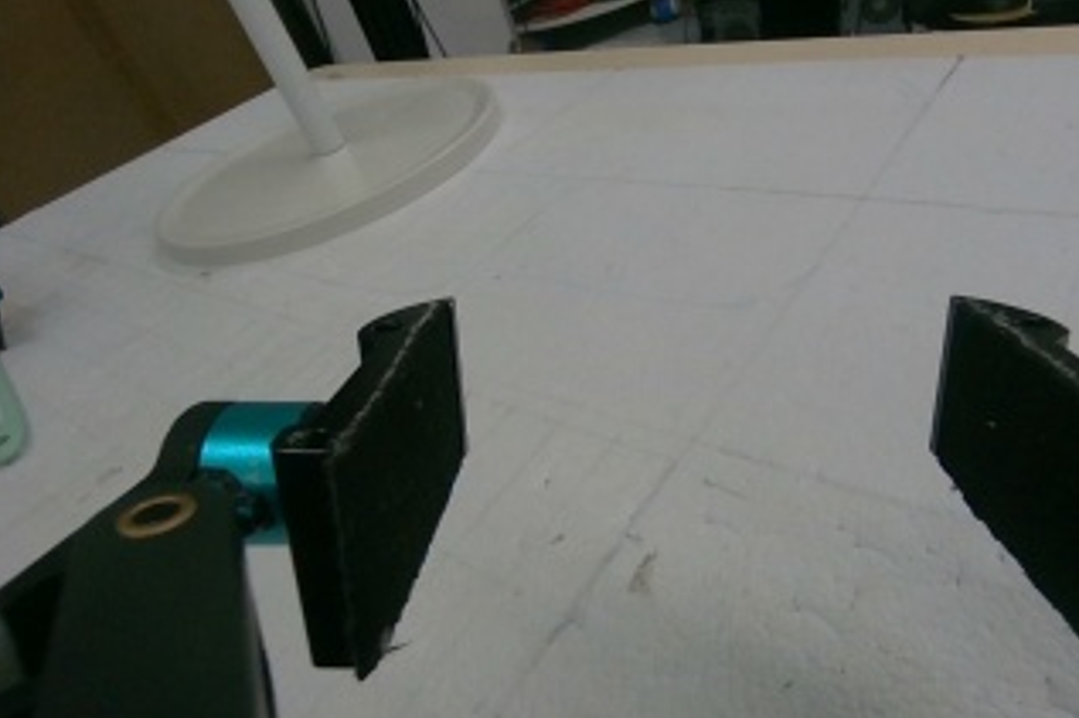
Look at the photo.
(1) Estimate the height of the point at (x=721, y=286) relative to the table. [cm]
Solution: 0.0 centimetres
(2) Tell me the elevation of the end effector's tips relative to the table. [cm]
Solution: 6.8 centimetres
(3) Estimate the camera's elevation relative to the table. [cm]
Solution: 14.0 centimetres
